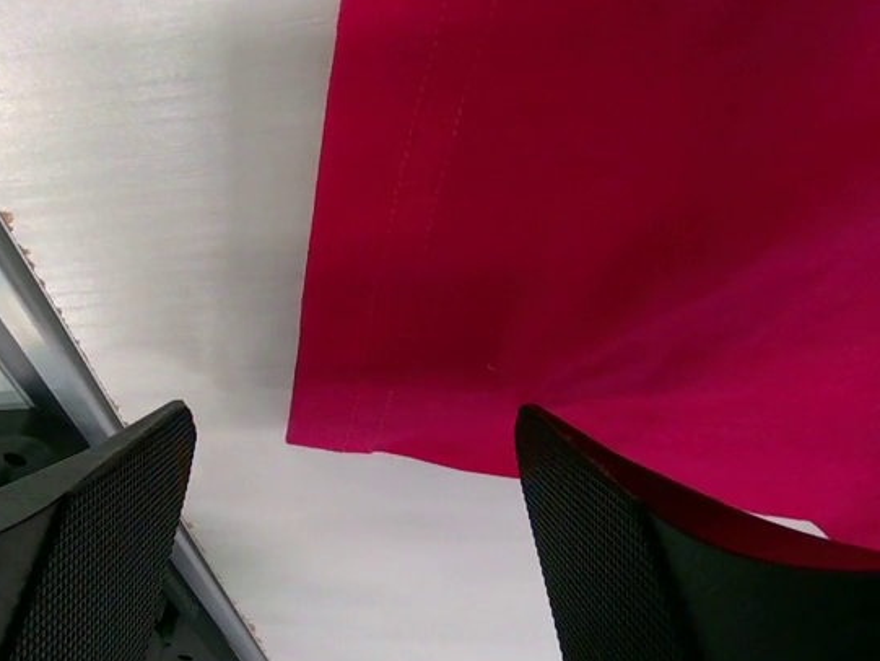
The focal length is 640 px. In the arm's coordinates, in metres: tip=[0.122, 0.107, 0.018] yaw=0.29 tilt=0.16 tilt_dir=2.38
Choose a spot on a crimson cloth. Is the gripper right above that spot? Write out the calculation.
Crimson cloth: at (599, 189)
Where the gripper would land: (352, 392)
Gap right in the picture ~ 0.043 m
Gap up in the picture ~ 0.058 m
Picture right, in the arm's axes = (cos(yaw), sin(yaw)) = (cos(0.29), sin(0.29)) = (0.958, 0.286)
Picture up, in the arm's axes = (-sin(yaw), cos(yaw)) = (-0.286, 0.958)
Move = gap right * picture right + gap up * picture up = 0.043 * (0.958, 0.286) + 0.058 * (-0.286, 0.958) = (0.025, 0.068) m
Target = tip + move = (0.122, 0.107) + (0.025, 0.068) = (0.147, 0.175) m
Length of the move = sqrt(0.025**2 + 0.068**2) = 0.072 m
Lined up (within 0.02 m)? 0.072 >= 0.02, so no
